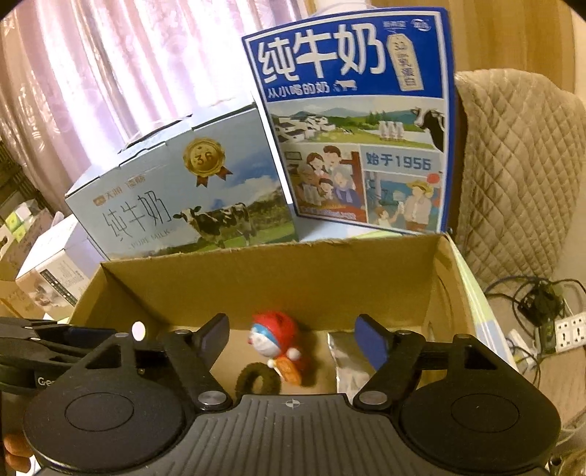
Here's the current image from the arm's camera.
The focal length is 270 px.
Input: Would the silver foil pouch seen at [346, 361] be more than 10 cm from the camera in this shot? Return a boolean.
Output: true
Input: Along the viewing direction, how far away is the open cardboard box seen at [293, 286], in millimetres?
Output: 227
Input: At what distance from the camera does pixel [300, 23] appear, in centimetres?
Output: 20.6
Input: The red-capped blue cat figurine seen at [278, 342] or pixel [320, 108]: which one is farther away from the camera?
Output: pixel [320, 108]
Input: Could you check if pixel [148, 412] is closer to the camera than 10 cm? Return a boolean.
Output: true
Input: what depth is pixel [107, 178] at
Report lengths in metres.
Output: 0.259
